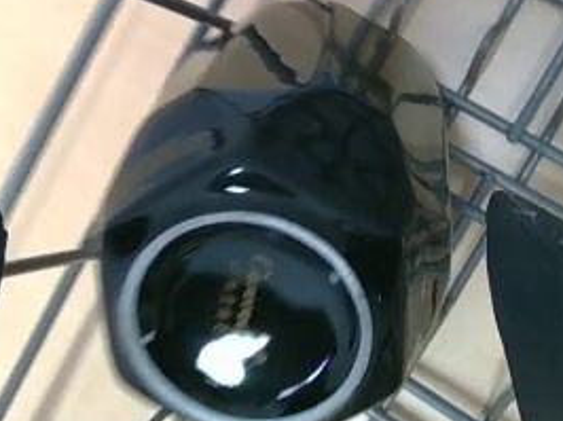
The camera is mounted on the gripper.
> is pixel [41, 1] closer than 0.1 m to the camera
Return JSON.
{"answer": false}
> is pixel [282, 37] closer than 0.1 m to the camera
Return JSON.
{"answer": false}
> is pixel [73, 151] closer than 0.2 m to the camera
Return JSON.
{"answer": false}
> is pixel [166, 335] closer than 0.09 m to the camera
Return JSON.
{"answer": false}
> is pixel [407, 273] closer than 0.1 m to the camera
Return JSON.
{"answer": false}
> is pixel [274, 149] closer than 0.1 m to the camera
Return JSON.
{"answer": false}
